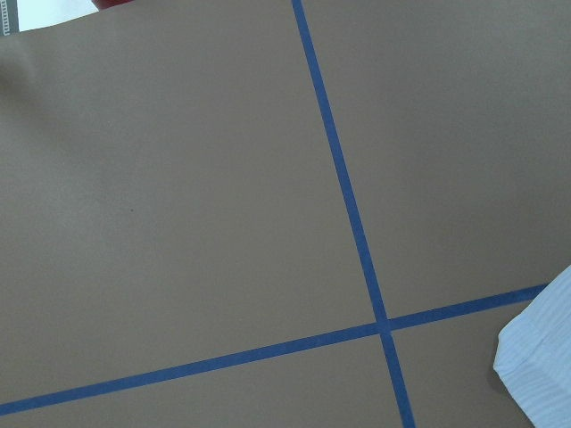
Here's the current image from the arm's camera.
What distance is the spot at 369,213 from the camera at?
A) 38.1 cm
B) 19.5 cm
A
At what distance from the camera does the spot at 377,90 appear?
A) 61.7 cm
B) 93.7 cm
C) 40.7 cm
C
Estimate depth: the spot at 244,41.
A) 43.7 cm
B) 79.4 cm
A
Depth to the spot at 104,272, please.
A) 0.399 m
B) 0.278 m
A
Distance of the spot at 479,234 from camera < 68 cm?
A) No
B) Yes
B
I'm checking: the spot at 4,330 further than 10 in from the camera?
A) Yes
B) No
A
